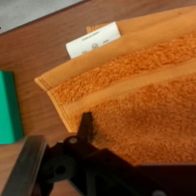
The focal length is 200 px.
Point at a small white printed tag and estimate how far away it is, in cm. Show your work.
Pixel: (93, 40)
Edge pixels: (67, 52), (118, 29)
Size in the image = √((118 − 67)² + (52 − 29)²) = 56 px
Physical size ≈ 4.4 cm
Distance from the camera = focal length × physical size / size in the image = 200 × 4.4 / 56 = 15.7 cm
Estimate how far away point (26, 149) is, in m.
0.10
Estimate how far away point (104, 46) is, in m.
0.15
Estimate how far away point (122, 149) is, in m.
0.16
